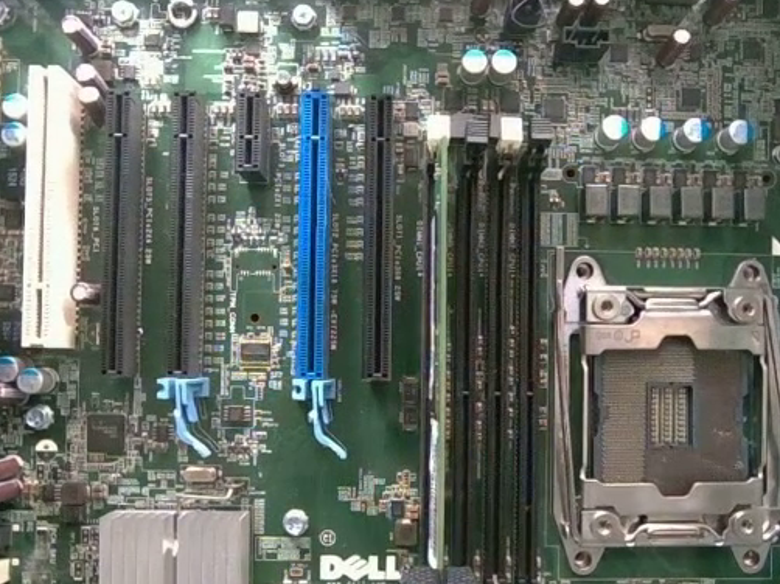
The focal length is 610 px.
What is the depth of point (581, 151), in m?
0.20
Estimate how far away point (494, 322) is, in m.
0.20
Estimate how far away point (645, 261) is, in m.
0.20
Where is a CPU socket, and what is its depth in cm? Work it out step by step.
Pixel: (670, 389)
Edges: (670, 288), (673, 546)
Apparent size = sqrt((673 - 670)^2 + (546 - 288)^2) = 258 px
True size: about 8.4 cm
Distance = focal length * true size / apparent size = 610 * 8.4 / 258 = 19.9 cm
